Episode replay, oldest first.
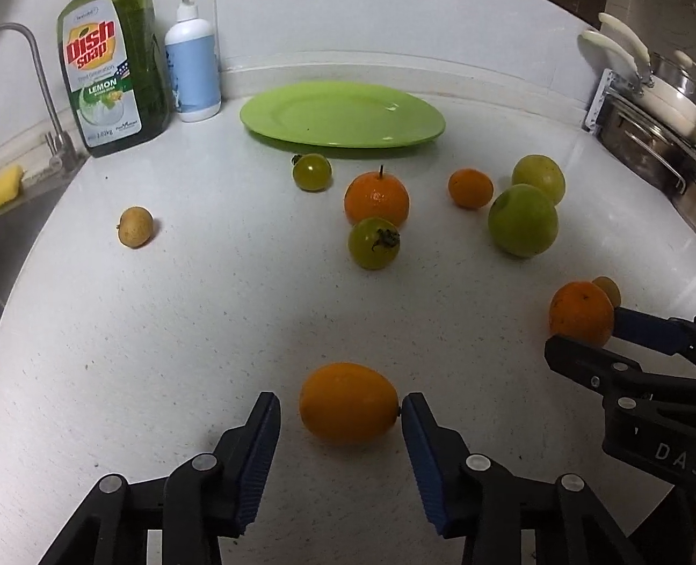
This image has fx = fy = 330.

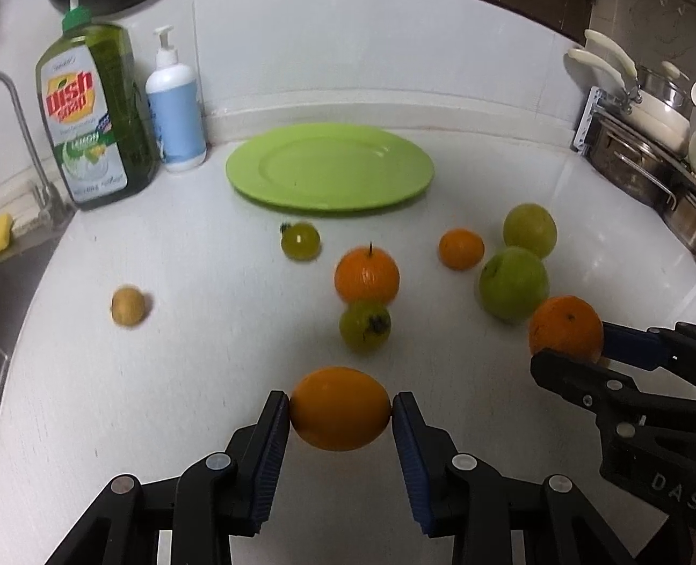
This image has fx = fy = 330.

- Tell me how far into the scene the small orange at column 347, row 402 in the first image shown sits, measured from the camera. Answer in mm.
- 108 mm
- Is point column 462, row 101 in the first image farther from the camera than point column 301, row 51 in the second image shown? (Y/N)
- Y
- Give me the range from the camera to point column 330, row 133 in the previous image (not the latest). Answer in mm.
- 306 mm
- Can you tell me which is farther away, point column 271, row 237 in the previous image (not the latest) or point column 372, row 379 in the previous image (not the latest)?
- point column 271, row 237 in the previous image (not the latest)
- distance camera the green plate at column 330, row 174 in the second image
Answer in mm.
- 337 mm
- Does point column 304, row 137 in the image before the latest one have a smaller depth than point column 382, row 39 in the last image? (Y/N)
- Y
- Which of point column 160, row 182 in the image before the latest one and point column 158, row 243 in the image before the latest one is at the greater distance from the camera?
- point column 160, row 182 in the image before the latest one
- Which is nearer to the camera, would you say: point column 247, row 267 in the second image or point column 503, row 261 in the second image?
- point column 503, row 261 in the second image
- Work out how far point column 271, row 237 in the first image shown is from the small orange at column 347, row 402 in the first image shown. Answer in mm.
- 128 mm
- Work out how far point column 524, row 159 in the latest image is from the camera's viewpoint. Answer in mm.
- 456 mm
